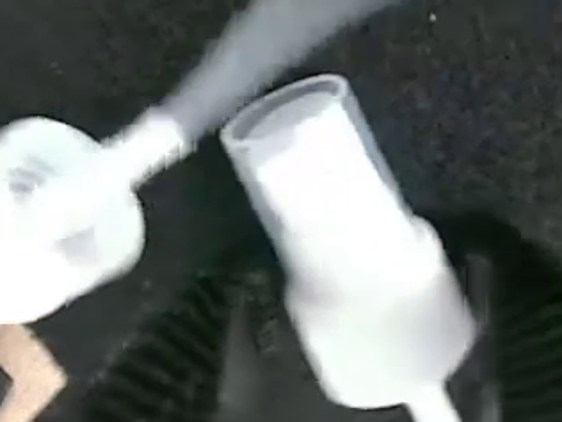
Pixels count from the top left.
> Range to point (22, 289), in cm? Roughly is fine. Just the number.
12
> What's the z-distance of point (11, 259) from the camera, in cm? Roughly is fine. Just the number.
12
> Please estimate how far point (38, 134) lies from point (22, 289). Report lengths in cm. Roughly is fine. Just the number.
2
> What's the straight distance from point (77, 47) over to point (155, 41), in cm? Roughly is fine. Just the number.
1
> Checking: how far is point (77, 47) from my camera right now, in cm? Roughly is fine. Just the number.
11
> How far does point (38, 134) lie from the point of view of this shot, in cm? Roughly is fine. Just the number.
12
> Point (194, 317) — depth, in cm? Roughly is fine. Just the number.
11
